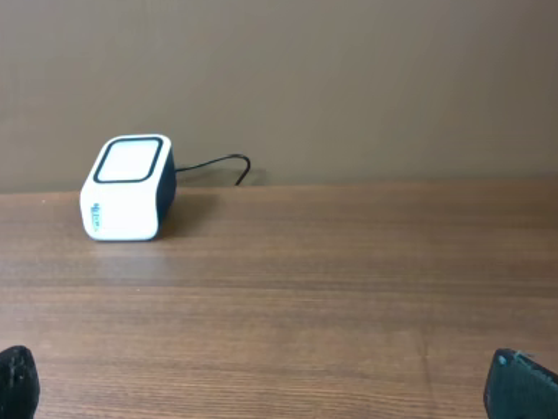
In this image, the depth of point 525,222 is roughly 19.7 in.
Point 255,229 sits 20.7 in from the camera.
For point 312,75 versus point 240,330, closer to the camera is point 240,330.
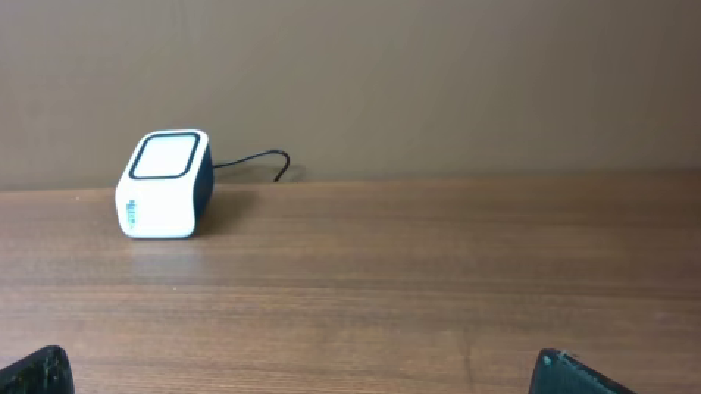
In this image, the depth of point 528,227 is roughly 20.0 in.
Point 274,122 sits 23.9 in from the camera.
For point 423,181 versus point 149,325, closer to the camera is point 149,325.
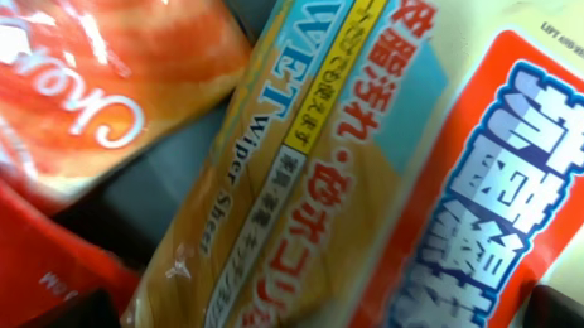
In this image, the depth of point 139,305 is roughly 3.8 in.
Point 382,263 sits 3.2 in from the camera.
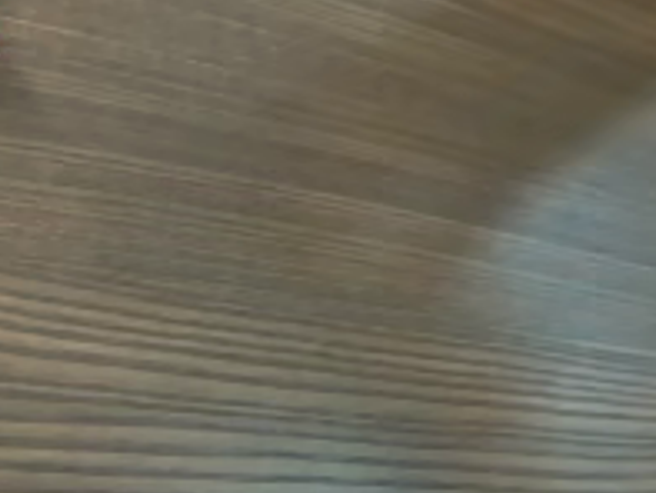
In this image, the depth of point 184,328 is roughly 14.0 in.
Point 154,311 sits 13.8 in from the camera.
